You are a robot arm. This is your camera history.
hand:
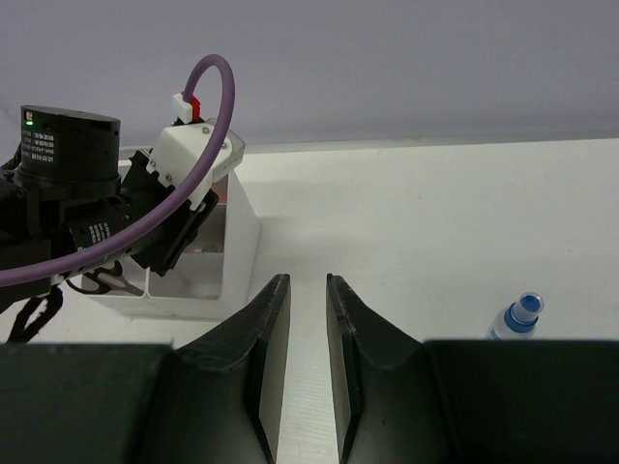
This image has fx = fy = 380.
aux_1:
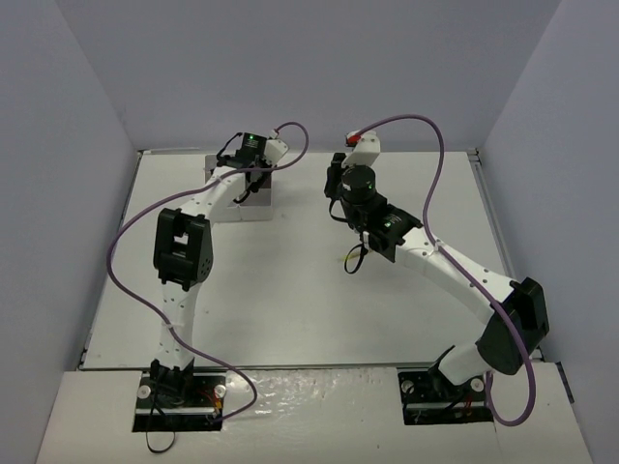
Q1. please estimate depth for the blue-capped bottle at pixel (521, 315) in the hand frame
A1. 295 millimeters

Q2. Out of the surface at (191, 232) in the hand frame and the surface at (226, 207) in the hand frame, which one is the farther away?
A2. the surface at (226, 207) in the hand frame

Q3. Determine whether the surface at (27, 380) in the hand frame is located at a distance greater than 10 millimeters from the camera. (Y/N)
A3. Y

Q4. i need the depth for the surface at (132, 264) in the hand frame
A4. 478 millimeters

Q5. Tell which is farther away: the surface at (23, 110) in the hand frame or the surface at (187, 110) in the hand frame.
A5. the surface at (187, 110) in the hand frame

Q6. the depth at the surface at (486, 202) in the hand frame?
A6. 479 millimeters

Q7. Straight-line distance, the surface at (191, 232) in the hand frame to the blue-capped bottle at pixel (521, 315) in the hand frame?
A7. 291 millimeters

